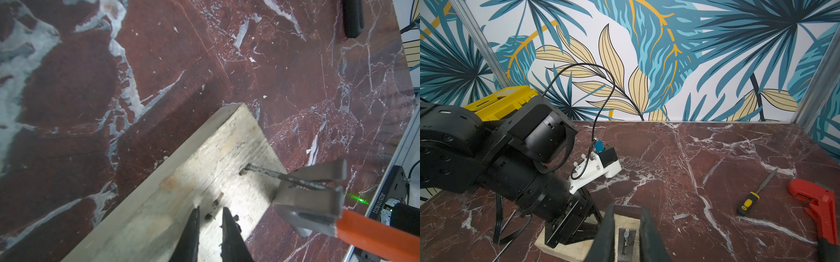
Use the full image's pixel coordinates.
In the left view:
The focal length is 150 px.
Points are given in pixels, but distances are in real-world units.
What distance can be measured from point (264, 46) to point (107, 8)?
150mm

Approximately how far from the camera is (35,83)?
9.5 centimetres

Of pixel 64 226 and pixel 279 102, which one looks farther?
pixel 279 102

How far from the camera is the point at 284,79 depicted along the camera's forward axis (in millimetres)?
181

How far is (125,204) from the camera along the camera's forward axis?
0.350 ft

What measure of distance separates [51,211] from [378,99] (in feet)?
1.547

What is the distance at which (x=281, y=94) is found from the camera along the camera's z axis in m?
0.180

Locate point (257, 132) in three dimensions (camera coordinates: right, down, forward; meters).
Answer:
(0.038, 0.001, 0.117)

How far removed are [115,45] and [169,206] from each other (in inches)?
4.55

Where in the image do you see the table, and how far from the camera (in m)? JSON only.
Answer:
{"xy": [158, 68], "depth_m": 0.123}

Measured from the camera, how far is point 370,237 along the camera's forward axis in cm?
7.9

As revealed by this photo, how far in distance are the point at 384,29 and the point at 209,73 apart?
37.7 cm

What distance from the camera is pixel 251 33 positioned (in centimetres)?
15.9

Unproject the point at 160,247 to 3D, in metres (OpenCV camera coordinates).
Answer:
(-0.030, 0.067, 0.090)

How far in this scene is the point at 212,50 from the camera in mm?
142

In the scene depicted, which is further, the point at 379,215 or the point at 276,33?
the point at 379,215

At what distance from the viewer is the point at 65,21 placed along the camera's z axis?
99 millimetres

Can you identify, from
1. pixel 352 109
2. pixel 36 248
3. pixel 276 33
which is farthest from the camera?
pixel 352 109

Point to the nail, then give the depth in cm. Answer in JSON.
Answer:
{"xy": [268, 173], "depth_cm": 11.1}
